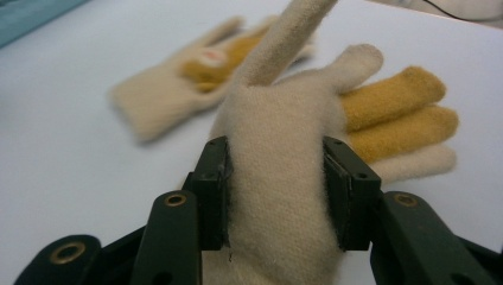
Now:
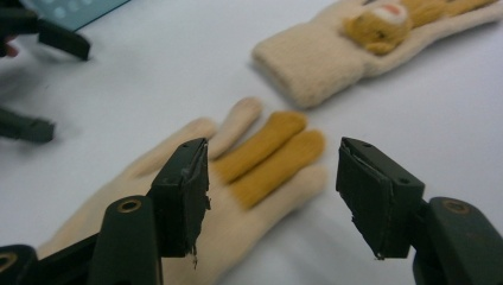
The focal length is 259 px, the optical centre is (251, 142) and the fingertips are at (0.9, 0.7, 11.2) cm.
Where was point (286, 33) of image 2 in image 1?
[137, 77]
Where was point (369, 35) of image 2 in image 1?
[196, 77]
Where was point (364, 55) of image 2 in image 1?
[193, 93]
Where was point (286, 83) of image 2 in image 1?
[131, 121]
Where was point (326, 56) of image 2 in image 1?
[163, 96]
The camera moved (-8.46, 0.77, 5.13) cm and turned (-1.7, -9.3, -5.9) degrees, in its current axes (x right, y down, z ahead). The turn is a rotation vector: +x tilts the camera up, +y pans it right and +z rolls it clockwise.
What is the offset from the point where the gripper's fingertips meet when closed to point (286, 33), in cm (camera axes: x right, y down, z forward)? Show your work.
In image 1: (137, 77)
Lens distortion: small
With the camera's turn undone = (137, 77) rotated by (1.7, 9.3, 5.9) degrees = (191, 64)
Parallax in x = 191 - 286 = -95 px
Pixels from centre = 191 - 251 = -60 px
Depth = (focal length * move right - pixels from centre * move ahead) / parallax = (259 * (-8.46) - (-60) * 5.13) / (-95) = (-2191.14 - (-307.8)) / (-95) = -1883.34 / (-95) = 19.8 cm
Right of the camera = (x - centre x) * depth / focal length = (286 - 251) * 19.8 / 259 = 2.7 cm
Down from the camera = (y - centre y) * depth / focal length = (33 - 142) * 19.8 / 259 = -8.3 cm
From the fingertips = (right, down, depth) - fingertips = (2.7, -8.3, 19.8) - (0.9, 0.7, 11.2) = (1.8, -9.0, 8.6) cm
Would the fingertips close on that exact spot? no
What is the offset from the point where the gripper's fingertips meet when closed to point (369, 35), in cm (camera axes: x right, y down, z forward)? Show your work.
In image 1: (196, 77)
Lens distortion: small
With the camera's turn undone = (196, 77) rotated by (1.7, 9.3, 5.9) degrees = (246, 67)
Parallax in x = 246 - 369 = -123 px
Pixels from centre = 246 - 251 = -5 px
Depth = (focal length * move right - pixels from centre * move ahead) / parallax = (259 * (-8.46) - (-5) * 5.13) / (-123) = (-2191.14 - (-25.65)) / (-123) = -2165.49 / (-123) = 17.6 cm
Right of the camera: about 8.1 cm
Down from the camera: about -7.4 cm
From the fingertips = (right, down, depth) - fingertips = (8.1, -7.4, 17.6) - (0.9, 0.7, 11.2) = (7.2, -8.1, 6.4) cm
Would the fingertips close on that exact spot? no
